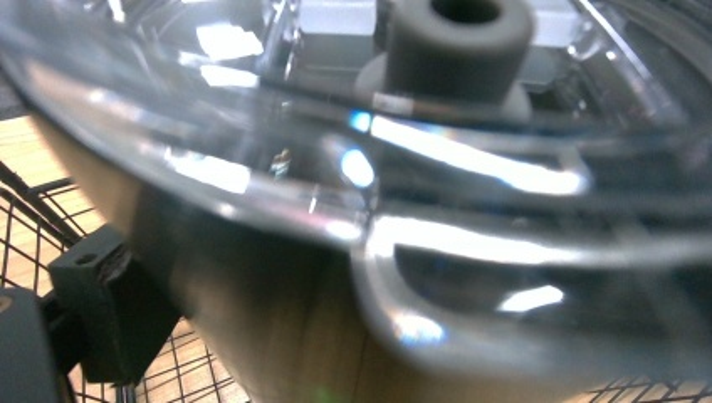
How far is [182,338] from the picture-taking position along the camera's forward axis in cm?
16.9

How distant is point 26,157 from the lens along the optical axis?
24.0cm
